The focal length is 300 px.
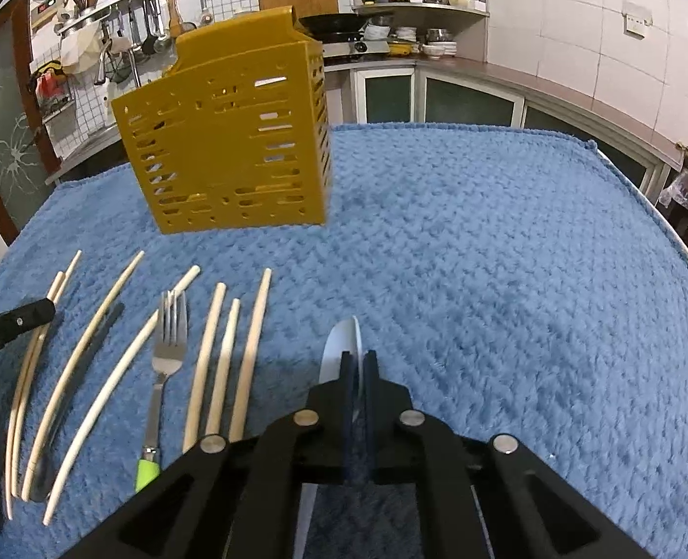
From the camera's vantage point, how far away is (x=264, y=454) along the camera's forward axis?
6.1 centimetres

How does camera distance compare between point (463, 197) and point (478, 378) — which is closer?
point (478, 378)

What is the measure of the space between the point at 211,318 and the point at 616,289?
276mm

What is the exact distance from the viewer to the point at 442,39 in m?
1.24

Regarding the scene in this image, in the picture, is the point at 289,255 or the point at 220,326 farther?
the point at 289,255

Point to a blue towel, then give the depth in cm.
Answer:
[502, 276], 17.2 cm

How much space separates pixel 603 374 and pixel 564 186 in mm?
226

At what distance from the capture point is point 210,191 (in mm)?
202

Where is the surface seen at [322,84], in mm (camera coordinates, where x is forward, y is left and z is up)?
(192, 17, 145)

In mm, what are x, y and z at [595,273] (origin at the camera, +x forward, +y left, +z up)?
(166, -185, 4)

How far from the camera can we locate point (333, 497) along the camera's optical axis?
9.9 cm

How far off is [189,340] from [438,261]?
0.522ft

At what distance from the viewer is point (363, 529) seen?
0.09m

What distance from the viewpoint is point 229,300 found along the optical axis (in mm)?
174

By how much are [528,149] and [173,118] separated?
15.48 inches

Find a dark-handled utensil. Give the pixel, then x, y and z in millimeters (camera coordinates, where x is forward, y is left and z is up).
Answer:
(105, 326), at (163, 170, -33)

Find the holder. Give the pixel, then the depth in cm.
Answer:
(228, 155), 18.1 cm

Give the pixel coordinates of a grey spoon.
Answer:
[335, 350]

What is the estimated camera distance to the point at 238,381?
5.31 inches

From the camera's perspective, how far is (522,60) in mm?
1029

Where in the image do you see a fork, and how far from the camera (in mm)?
(171, 346), 152 mm

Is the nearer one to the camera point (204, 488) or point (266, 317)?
point (204, 488)
